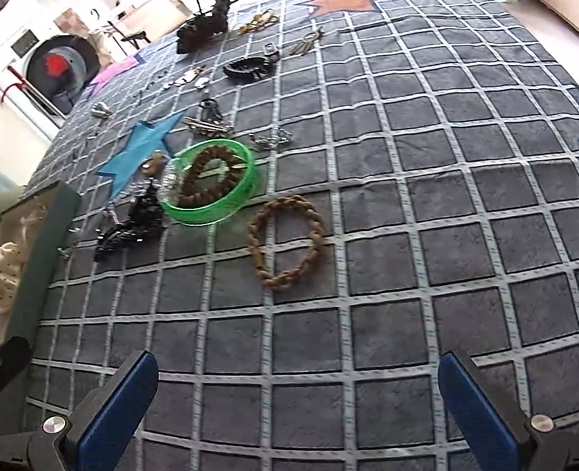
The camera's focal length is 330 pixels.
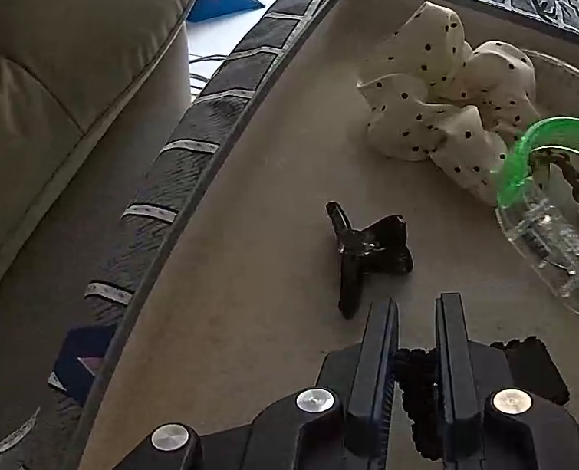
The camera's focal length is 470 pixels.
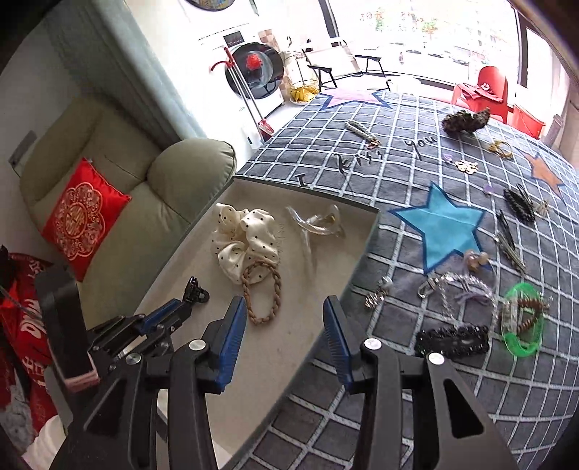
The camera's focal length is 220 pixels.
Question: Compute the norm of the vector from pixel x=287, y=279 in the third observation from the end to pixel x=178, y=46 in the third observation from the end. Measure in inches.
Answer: approximately 17.0in

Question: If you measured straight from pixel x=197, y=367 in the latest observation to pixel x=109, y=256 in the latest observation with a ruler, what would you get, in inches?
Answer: approximately 27.9in

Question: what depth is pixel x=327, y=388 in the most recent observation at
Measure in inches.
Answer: approximately 6.5in

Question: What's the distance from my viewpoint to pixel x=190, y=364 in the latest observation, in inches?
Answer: approximately 2.6in

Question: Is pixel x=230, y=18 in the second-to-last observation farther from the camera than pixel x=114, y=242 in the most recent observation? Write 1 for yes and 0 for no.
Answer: 1

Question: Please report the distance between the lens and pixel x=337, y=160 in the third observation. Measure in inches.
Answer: approximately 12.1in

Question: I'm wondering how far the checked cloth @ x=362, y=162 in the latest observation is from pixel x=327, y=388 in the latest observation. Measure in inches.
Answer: approximately 11.4in

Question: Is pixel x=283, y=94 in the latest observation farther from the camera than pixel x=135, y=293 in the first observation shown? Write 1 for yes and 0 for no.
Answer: 1

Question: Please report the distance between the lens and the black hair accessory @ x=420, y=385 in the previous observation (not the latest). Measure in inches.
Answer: approximately 4.2in

